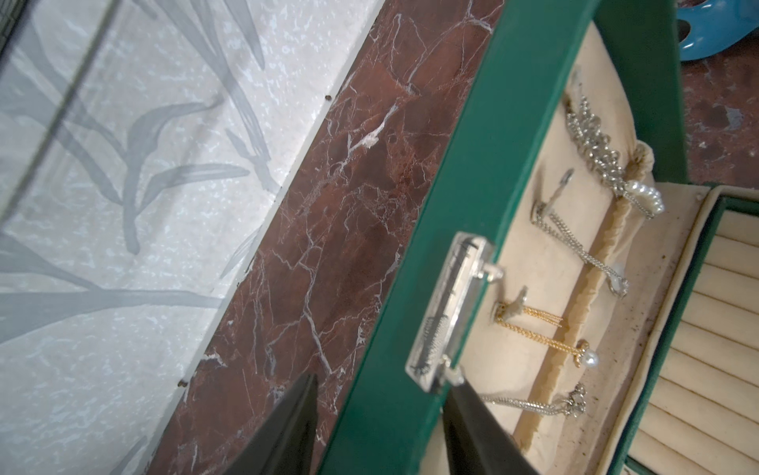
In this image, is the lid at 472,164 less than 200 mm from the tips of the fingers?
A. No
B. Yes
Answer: B.
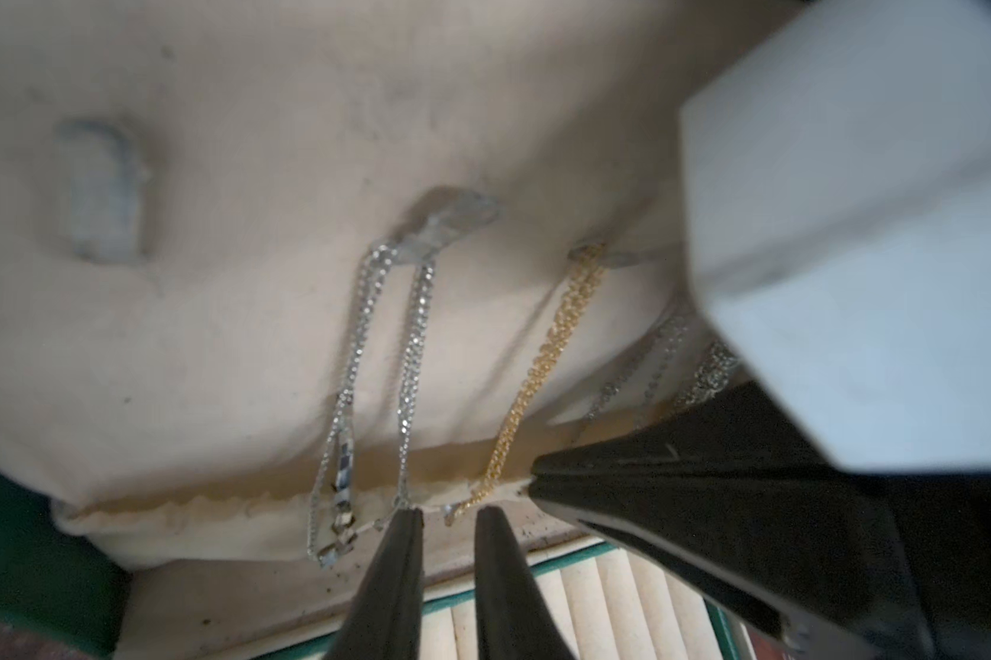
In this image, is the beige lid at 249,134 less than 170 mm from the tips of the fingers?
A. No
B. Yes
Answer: B.
